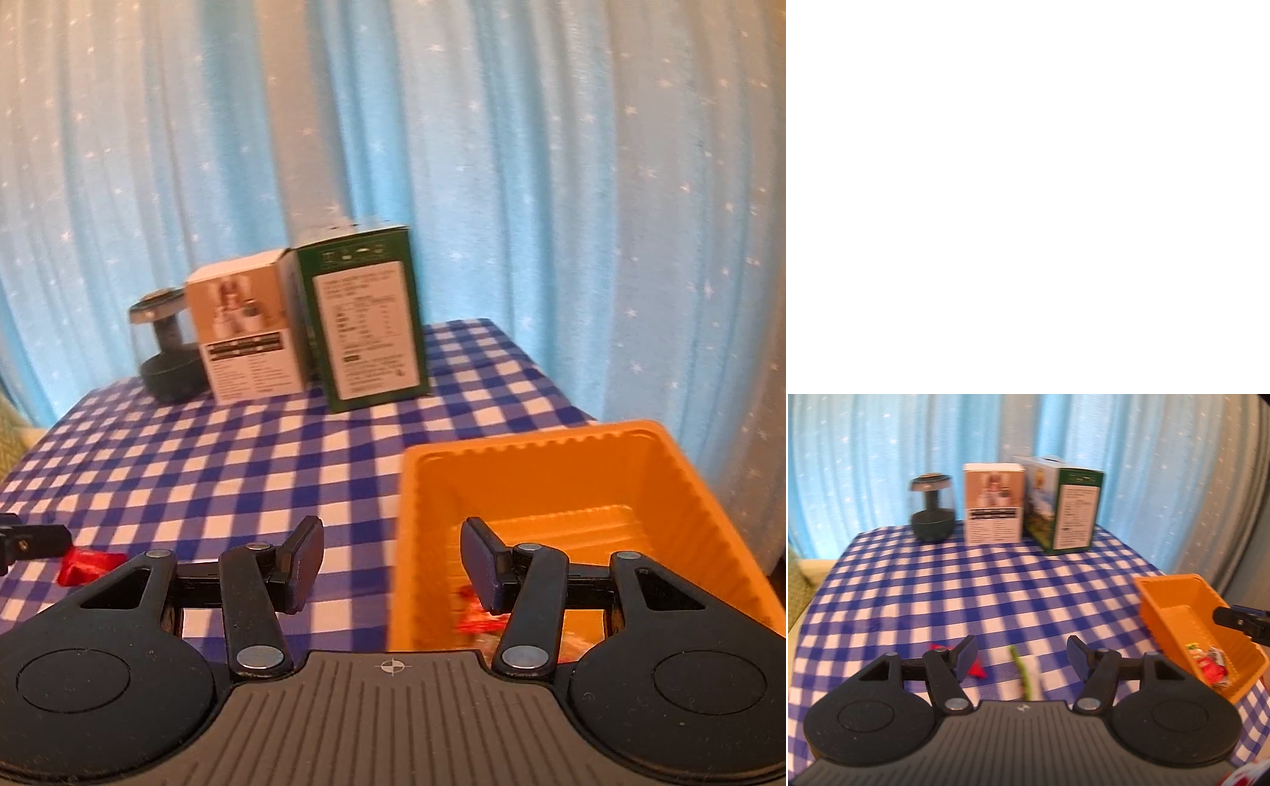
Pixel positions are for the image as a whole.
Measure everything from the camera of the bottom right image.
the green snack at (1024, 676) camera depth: 10.4 inches
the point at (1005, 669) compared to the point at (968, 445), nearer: the point at (1005, 669)
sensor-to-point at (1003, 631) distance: 13.2 inches
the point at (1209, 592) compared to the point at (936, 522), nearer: the point at (1209, 592)
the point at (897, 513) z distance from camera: 30.8 inches
